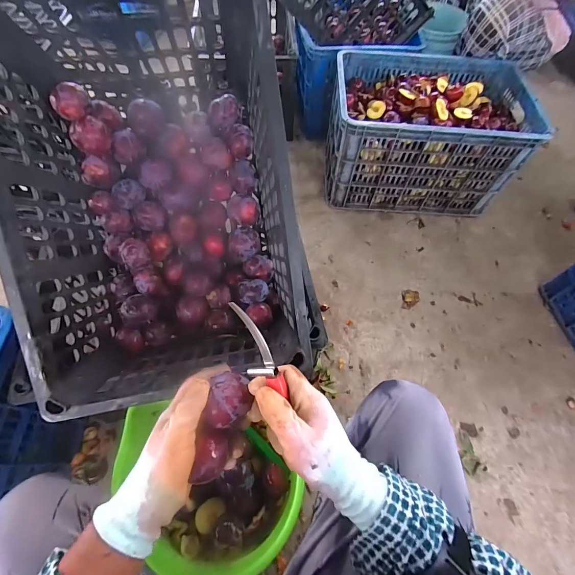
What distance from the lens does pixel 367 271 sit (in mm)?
935

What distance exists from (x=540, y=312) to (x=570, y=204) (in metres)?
0.423

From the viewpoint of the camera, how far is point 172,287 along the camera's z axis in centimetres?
60.3

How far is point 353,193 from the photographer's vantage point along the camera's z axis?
3.258 feet

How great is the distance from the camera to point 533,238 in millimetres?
1007

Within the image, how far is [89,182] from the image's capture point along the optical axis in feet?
1.764

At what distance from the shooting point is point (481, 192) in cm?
96.4

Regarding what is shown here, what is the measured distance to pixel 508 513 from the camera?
643mm

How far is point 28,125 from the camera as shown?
1.364 feet

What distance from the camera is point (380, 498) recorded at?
0.902 ft

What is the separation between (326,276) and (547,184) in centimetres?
93.7

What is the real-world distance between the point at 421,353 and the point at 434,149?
540 millimetres

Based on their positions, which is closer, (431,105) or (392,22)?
(431,105)

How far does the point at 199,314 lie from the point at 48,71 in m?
0.417

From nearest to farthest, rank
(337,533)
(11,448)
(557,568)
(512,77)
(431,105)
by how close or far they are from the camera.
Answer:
(337,533) → (11,448) → (557,568) → (431,105) → (512,77)

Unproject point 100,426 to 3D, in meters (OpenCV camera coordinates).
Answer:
(-0.420, 0.313, 0.706)

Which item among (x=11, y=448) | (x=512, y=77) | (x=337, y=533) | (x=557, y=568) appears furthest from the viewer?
(x=512, y=77)

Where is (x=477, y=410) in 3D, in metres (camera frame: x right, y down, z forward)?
(0.453, 0.294, 0.747)

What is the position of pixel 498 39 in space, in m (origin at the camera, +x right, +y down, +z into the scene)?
(0.564, -0.662, 0.837)

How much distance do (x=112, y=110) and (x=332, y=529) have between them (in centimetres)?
69.7

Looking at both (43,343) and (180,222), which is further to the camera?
(180,222)

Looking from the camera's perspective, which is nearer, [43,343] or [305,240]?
[43,343]

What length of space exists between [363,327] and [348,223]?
1.204ft
